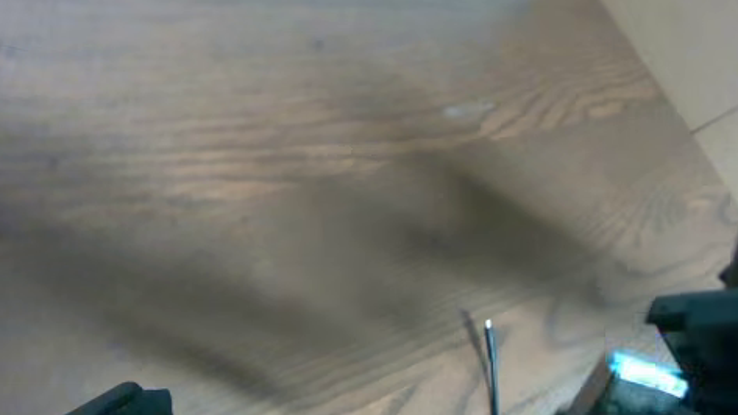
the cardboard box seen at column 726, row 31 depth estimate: 74 centimeters
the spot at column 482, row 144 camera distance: 55 centimeters
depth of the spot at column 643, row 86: 82 centimeters
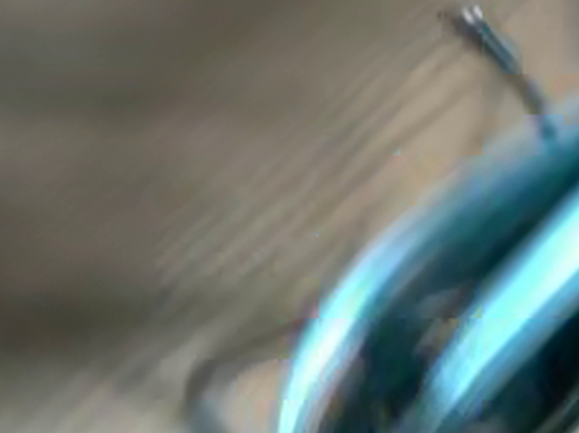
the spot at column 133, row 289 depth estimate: 31 centimeters
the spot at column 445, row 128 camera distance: 36 centimeters
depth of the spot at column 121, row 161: 33 centimeters
